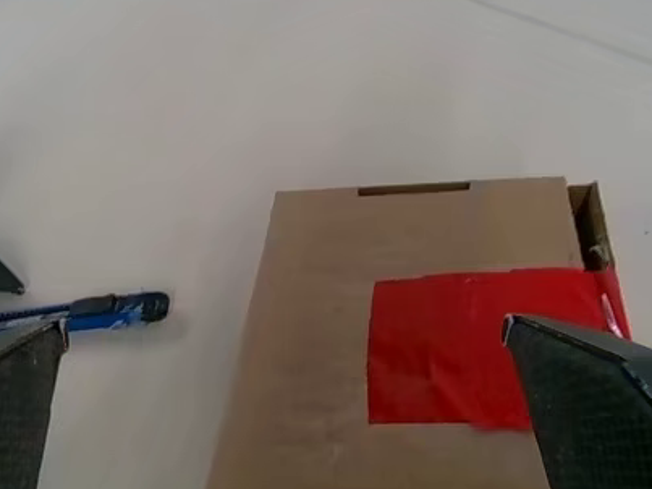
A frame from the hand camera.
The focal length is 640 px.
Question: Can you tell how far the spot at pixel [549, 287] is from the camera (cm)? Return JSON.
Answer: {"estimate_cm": 16.6}

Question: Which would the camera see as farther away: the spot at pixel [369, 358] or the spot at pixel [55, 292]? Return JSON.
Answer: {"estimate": "spot at pixel [55, 292]"}

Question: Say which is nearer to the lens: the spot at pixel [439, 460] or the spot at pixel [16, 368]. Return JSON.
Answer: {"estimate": "spot at pixel [16, 368]"}

